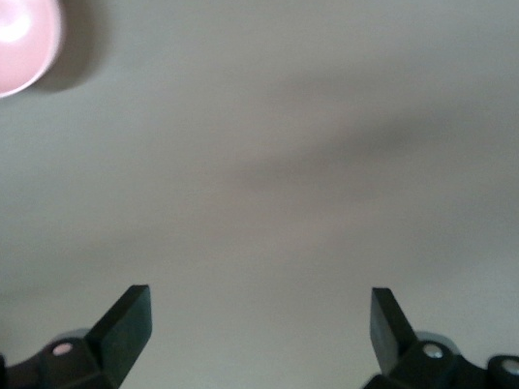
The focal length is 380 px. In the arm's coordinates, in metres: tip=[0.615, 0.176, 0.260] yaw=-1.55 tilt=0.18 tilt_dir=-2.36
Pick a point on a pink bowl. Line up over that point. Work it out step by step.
Pink bowl: pixel (18, 9)
Going straight down, the gripper lands at: (247, 156)
Error right in the image ≈ -0.207 m
Error up in the image ≈ 0.153 m
Image right, in the arm's axes = (cos(yaw), sin(yaw)) = (cos(-1.55), sin(-1.55)) = (0.021, -1.000)
Image up, in the arm's axes = (-sin(yaw), cos(yaw)) = (1.000, 0.021)
Move = error right × image right + error up × image up = -0.207 × (0.021, -1.000) + 0.153 × (1.000, 0.021) = (0.149, 0.210) m
Goal = tip + move = (0.615, 0.176) + (0.149, 0.210) = (0.764, 0.386) m
Length of the move = √(0.149² + 0.210²) = 0.257 m
Lined up to begin with (within 0.02 m)? 0.257 ≥ 0.02, so no
